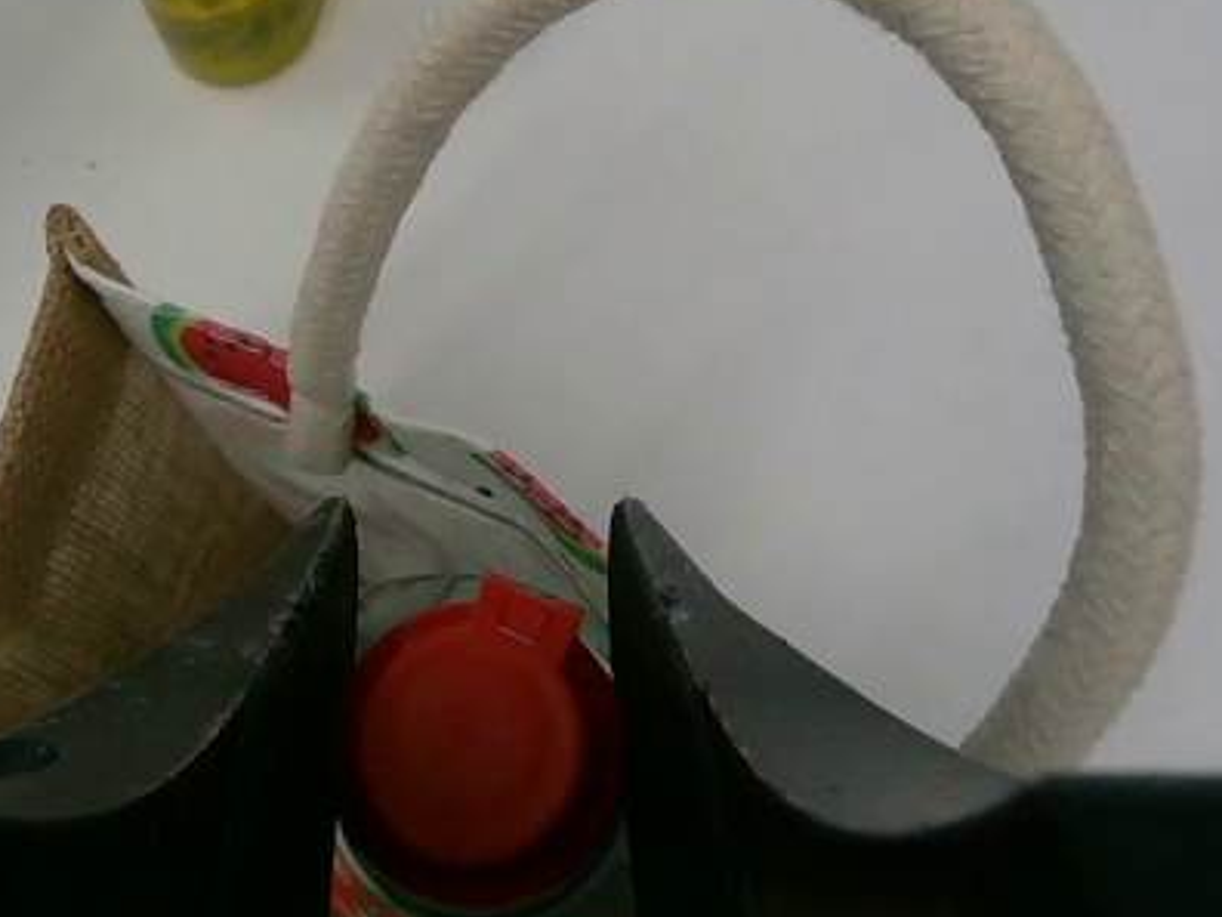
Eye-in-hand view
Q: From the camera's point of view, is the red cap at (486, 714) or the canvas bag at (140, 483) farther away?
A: the canvas bag
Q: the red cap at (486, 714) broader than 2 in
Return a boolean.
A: false
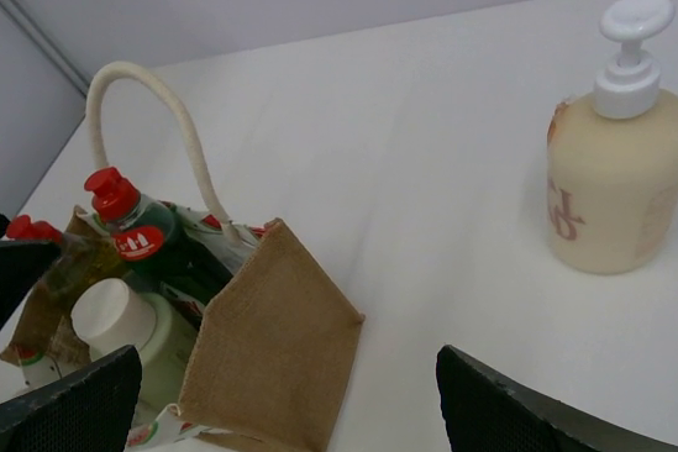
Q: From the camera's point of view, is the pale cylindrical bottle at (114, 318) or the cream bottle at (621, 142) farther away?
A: the pale cylindrical bottle
